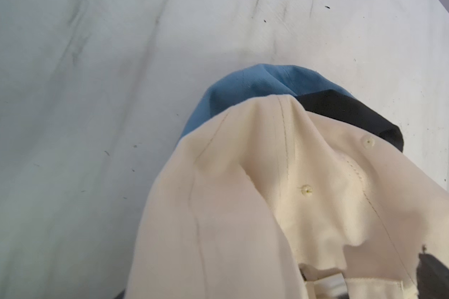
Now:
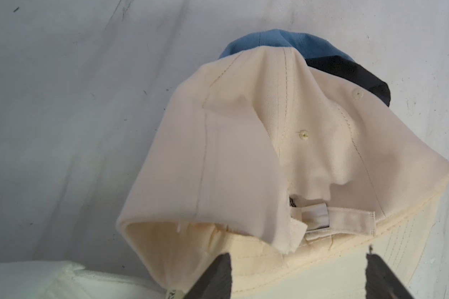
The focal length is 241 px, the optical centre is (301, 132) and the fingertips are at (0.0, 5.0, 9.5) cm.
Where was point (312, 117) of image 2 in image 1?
[317, 172]
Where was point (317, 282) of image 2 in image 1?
out of view
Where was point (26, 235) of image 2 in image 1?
out of view
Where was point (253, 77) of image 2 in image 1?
[245, 136]
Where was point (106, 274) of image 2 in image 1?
out of view
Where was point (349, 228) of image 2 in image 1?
out of view
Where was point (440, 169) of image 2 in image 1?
out of view
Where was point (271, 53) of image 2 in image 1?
[264, 105]
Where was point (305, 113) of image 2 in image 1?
[307, 167]
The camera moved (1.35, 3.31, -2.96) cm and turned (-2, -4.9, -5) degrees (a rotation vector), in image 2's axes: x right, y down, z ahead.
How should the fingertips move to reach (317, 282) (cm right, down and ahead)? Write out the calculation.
In image 1: out of view, so can't triangulate
Depth by eye ~ 21.1 cm
Right of the camera ~ 1.4 cm
Down from the camera ~ 12.3 cm
Offset = (right, down, depth) - fingertips = (1.4, 12.3, 21.1) - (0.0, 5.0, 9.5) = (1.4, 7.3, 11.6) cm
Would closing now pinch that exact spot? no
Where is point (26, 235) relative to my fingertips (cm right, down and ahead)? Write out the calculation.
In image 1: out of view, so can't triangulate
Depth by eye ~ 19.7 cm
Right of the camera ~ -22.6 cm
Down from the camera ~ 8.0 cm
Offset = (right, down, depth) - fingertips = (-22.6, 8.0, 19.7) - (0.0, 5.0, 9.5) = (-22.6, 3.0, 10.2) cm
Would closing now pinch that exact spot? no
